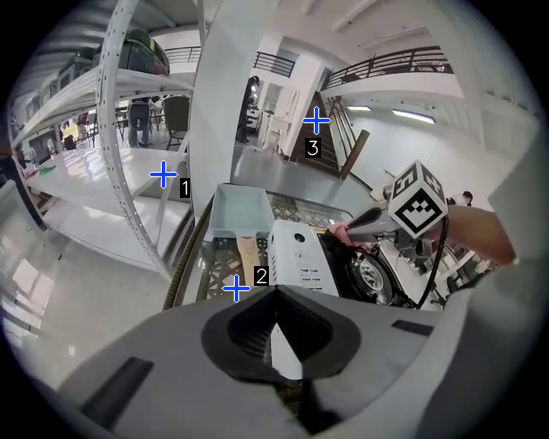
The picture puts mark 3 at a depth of three hundred eight centimetres.
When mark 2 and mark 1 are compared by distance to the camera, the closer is mark 2.
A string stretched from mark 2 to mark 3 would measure four hundred thirty-two centimetres.
